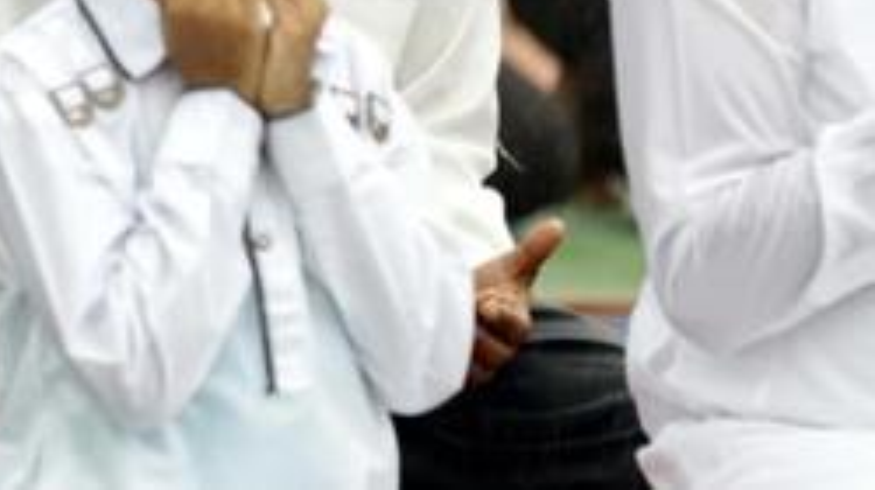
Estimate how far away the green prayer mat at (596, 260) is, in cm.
2120.3
